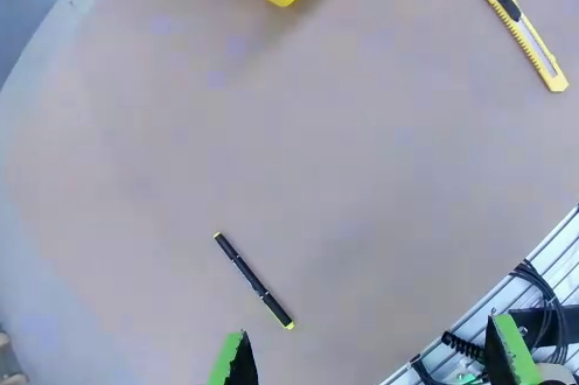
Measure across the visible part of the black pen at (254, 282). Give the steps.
True span ≈ 13.4 cm
Endpoints: (216, 234), (292, 328)
Span in pixels = sqrt((292 - 216)^2 + (328 - 234)^2) = 121 px
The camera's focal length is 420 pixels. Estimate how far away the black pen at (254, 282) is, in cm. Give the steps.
Depth = focal length * true span / span in pixels = 420 * 13.4 / 121 = 46.5 cm
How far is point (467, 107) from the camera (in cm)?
41.0
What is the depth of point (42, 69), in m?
1.44
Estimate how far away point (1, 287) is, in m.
1.59
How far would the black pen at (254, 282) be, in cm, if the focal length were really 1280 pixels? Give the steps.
Depth = focal length * true span / span in pixels = 1280 * 13.4 / 121 = 141.8 cm
